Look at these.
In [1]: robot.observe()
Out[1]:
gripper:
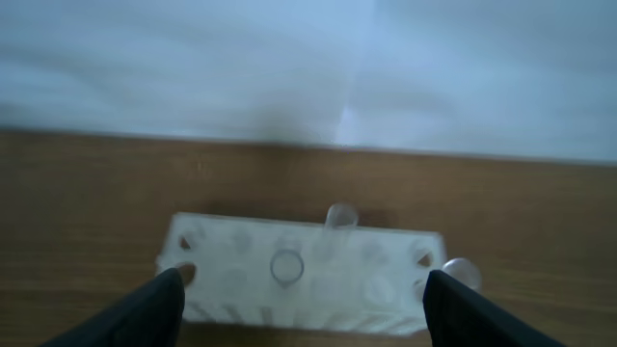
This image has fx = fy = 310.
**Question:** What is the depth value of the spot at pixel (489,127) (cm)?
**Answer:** 34 cm

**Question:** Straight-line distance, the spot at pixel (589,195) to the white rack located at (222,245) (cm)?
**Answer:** 42 cm

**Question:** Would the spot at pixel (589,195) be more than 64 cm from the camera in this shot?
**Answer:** No

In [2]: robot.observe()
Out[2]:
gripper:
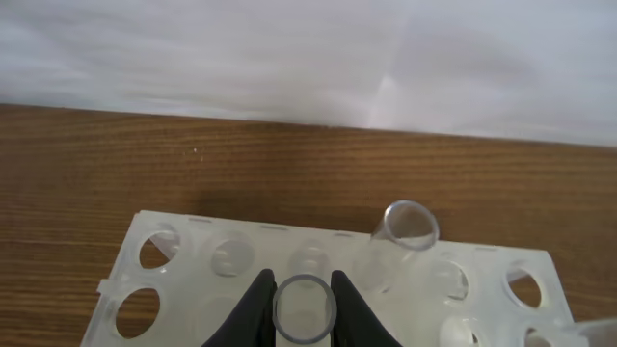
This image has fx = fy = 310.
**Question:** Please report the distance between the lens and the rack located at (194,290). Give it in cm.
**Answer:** 12 cm

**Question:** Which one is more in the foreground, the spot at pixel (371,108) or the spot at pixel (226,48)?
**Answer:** The spot at pixel (226,48)

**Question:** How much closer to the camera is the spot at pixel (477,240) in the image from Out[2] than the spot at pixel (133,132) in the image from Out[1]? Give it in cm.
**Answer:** 12 cm

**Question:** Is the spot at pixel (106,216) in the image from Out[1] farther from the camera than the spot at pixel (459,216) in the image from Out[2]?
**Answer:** Yes

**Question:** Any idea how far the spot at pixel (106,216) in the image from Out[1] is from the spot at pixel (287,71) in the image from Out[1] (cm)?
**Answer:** 22 cm

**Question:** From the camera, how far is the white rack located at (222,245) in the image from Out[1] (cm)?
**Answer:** 20 cm

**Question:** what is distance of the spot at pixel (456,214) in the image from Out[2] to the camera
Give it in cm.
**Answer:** 25 cm

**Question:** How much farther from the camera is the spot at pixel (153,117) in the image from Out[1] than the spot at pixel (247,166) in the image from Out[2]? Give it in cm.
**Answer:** 7 cm

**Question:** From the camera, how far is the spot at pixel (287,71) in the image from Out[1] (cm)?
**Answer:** 28 cm

